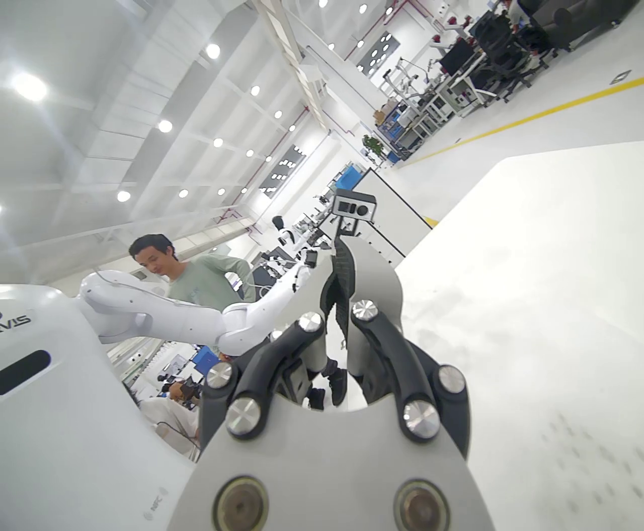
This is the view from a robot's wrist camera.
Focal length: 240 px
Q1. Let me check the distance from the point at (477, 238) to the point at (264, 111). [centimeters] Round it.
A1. around 563 centimeters

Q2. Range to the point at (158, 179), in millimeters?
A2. around 3915 millimeters

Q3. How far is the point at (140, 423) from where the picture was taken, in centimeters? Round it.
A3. around 33 centimeters

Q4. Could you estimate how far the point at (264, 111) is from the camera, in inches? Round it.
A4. around 196 inches

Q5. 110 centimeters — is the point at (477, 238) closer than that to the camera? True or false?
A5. true

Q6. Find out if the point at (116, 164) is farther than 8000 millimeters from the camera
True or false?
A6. false

